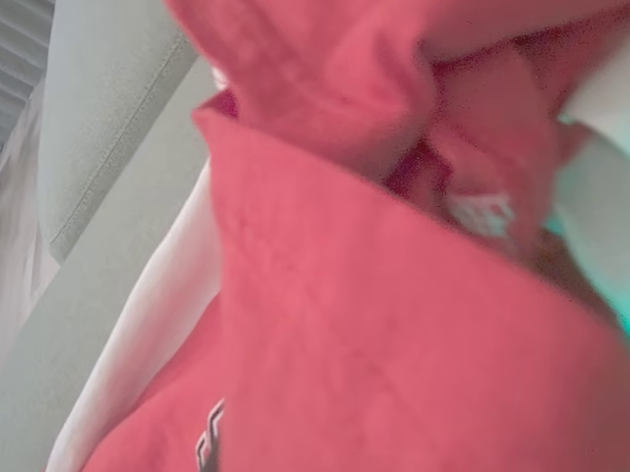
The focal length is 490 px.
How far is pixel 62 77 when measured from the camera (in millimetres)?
646

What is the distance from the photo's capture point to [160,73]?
47.2 centimetres

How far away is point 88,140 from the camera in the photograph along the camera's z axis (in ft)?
1.72

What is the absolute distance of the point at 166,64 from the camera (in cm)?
46.9

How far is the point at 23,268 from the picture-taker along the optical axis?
2018 millimetres

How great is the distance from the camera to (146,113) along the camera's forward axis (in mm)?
485

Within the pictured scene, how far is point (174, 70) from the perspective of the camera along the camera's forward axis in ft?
1.52

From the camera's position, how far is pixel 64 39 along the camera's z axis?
73.1 cm

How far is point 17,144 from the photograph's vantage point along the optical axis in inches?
126.34
